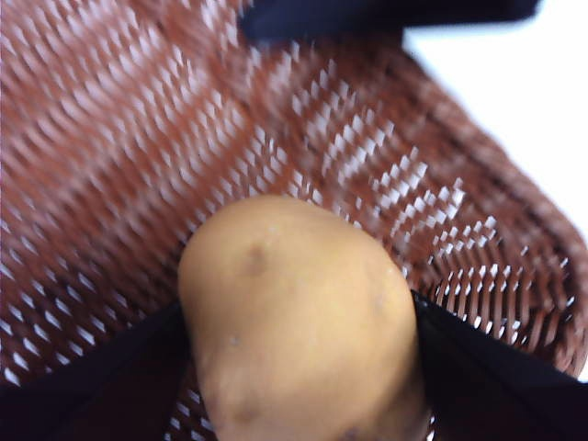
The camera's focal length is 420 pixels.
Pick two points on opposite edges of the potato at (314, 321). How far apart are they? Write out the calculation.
True span ~ 5.2 cm
Edges: (191, 338), (413, 309)
Apparent span = sqrt((413 - 191)**2 + (338 - 309)**2) = 224 px
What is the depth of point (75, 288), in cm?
16.8
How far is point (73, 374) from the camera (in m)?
0.069
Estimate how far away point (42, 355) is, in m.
0.162
